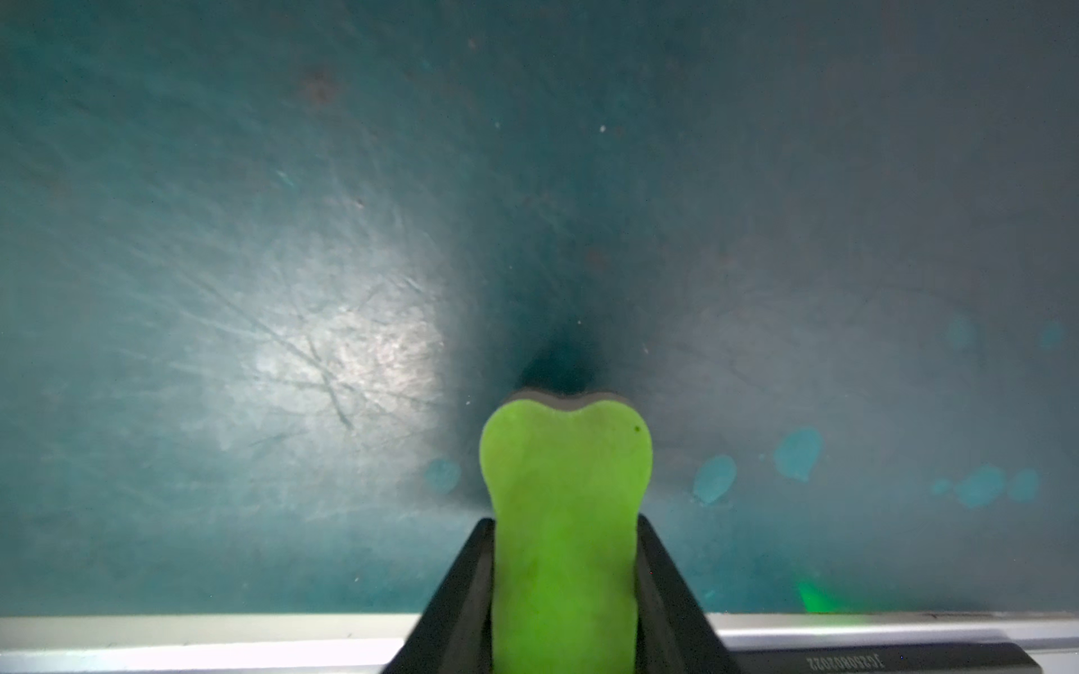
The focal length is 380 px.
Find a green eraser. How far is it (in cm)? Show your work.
Position in the image: (563, 450)
Opposite edges: (495, 533), (636, 533)
Apparent span = 636 - 495 = 141 px
True span ≈ 2.9 cm
Depth = focal length * true span / apparent span = 380 * 2.9 / 141 = 7.8 cm
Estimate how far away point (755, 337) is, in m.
0.111
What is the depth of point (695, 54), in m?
0.087
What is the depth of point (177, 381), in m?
0.095
